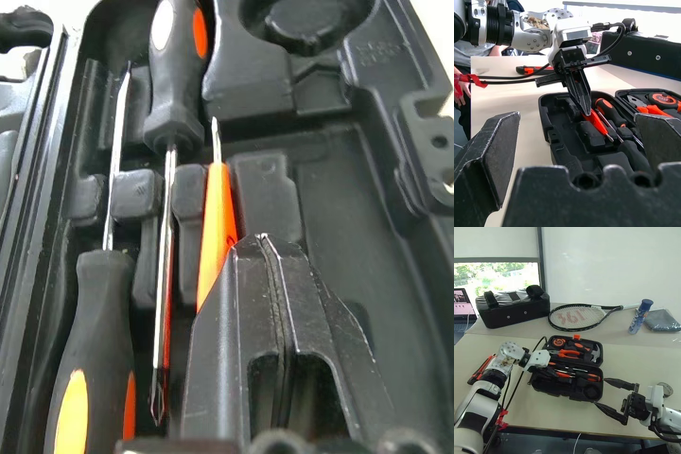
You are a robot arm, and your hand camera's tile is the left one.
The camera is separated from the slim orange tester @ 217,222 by 121 millimeters.
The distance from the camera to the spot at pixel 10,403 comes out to 110 millimeters.
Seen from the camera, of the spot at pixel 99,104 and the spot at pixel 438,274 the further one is the spot at pixel 99,104.
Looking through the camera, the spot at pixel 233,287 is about 69 millimeters away.
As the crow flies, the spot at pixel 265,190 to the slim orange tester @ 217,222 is 20 millimeters.
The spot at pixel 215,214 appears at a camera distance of 123 millimeters.
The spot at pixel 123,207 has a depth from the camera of 137 millimeters.
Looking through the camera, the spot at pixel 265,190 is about 126 millimeters away.
